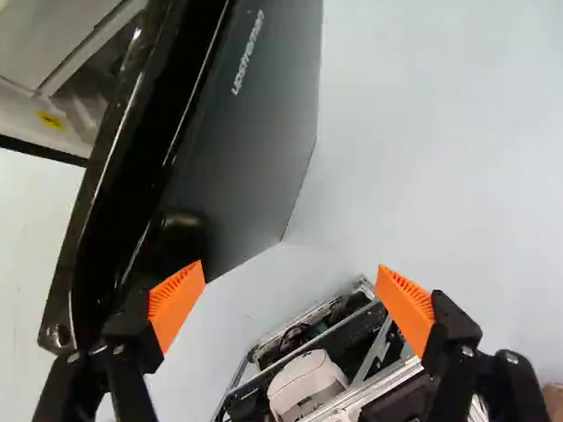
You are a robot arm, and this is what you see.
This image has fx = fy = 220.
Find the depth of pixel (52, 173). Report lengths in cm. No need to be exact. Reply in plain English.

Pixel (52, 173) has a depth from the camera of 109 cm.

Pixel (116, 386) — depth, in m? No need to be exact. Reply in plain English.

Seen from the camera, pixel (116, 386) lies at a depth of 0.09 m.

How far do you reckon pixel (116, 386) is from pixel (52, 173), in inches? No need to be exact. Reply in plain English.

The Euclidean distance from pixel (116, 386) to pixel (52, 173) measures 58 in.

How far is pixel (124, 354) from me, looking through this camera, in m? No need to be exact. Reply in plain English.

Seen from the camera, pixel (124, 354) lies at a depth of 0.10 m.

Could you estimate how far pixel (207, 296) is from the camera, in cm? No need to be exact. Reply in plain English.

In camera coordinates, pixel (207, 296) has a depth of 93 cm.

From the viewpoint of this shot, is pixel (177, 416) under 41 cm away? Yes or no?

No.

